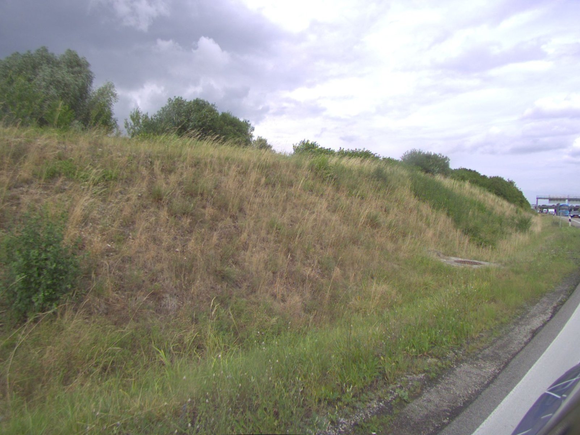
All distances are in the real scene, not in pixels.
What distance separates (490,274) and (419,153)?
183 ft

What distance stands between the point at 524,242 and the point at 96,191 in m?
19.9

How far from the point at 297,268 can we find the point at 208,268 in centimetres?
207

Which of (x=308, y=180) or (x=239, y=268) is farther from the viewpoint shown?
(x=308, y=180)

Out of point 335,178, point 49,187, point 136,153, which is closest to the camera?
point 49,187

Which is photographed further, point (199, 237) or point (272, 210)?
point (272, 210)

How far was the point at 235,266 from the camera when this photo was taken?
6898 millimetres

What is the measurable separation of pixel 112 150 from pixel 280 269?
15.8 feet

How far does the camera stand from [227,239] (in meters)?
7.50

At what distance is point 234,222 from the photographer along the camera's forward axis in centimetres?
825

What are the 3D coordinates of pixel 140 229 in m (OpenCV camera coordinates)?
(-2.74, 0.21, 6.44)

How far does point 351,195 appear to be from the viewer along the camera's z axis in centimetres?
1379

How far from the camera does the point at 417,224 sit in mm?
14439

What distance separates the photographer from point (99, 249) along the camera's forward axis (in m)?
5.57

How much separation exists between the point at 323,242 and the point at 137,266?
4.99 meters

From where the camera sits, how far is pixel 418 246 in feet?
38.4

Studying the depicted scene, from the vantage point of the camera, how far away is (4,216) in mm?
5399

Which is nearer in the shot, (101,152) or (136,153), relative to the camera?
(101,152)

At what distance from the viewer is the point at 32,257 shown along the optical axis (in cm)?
411

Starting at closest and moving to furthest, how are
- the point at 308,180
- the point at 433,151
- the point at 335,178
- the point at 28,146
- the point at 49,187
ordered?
the point at 49,187 → the point at 28,146 → the point at 308,180 → the point at 335,178 → the point at 433,151

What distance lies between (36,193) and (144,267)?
2423mm

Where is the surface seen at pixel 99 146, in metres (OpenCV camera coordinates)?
(-4.69, -1.67, 8.56)

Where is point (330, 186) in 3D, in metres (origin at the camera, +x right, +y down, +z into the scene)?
(1.47, -1.10, 13.24)
